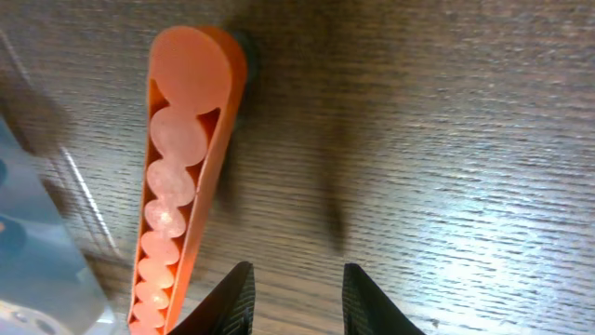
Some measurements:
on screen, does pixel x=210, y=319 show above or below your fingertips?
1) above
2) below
2
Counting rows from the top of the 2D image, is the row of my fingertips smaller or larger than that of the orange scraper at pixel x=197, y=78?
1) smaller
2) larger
2
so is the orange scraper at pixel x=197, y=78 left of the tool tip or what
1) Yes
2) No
1
